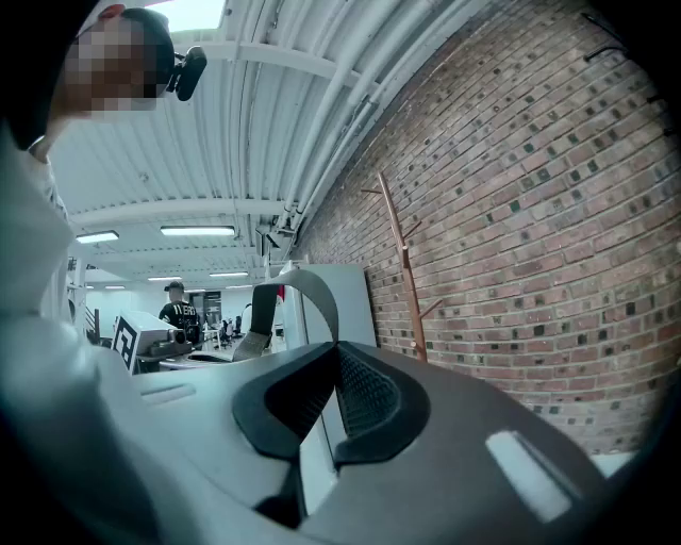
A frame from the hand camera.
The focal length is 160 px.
**Question:** For the surface at (360, 212) and the surface at (366, 302), whose distance to the camera is larger?
**Answer:** surface at (360, 212)

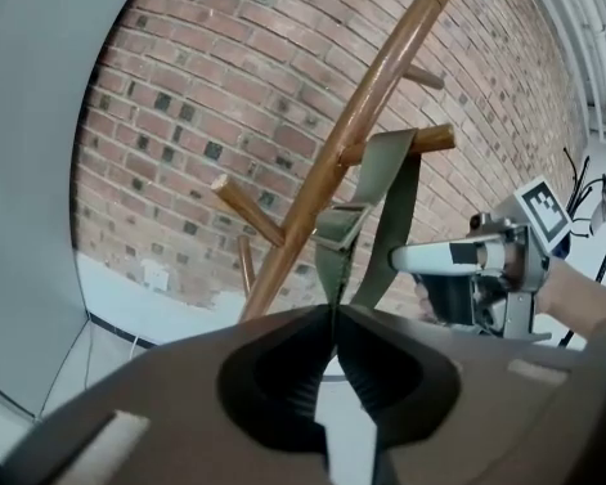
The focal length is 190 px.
**Question:** For the surface at (259, 85) and the surface at (483, 259), whose distance to the camera is larger?
**Answer:** surface at (259, 85)

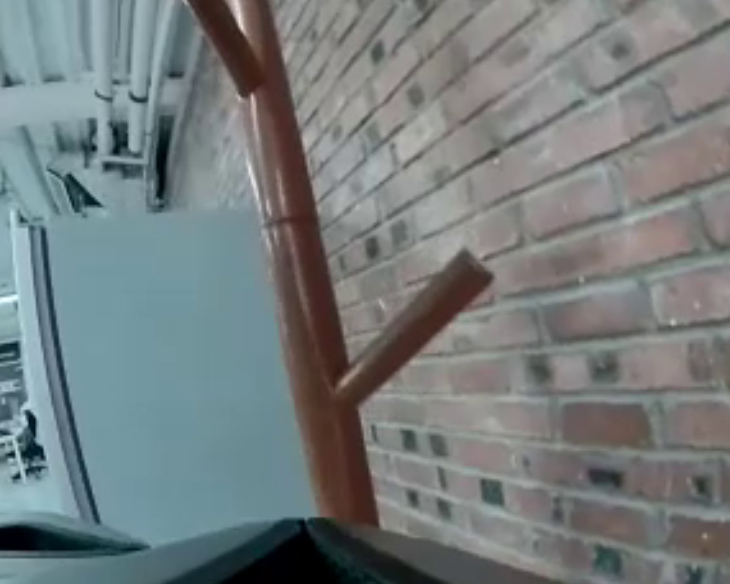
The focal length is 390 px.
**Question:** For the surface at (493, 121) and the surface at (616, 500), whose distance to the camera is larger?
**Answer:** surface at (493, 121)

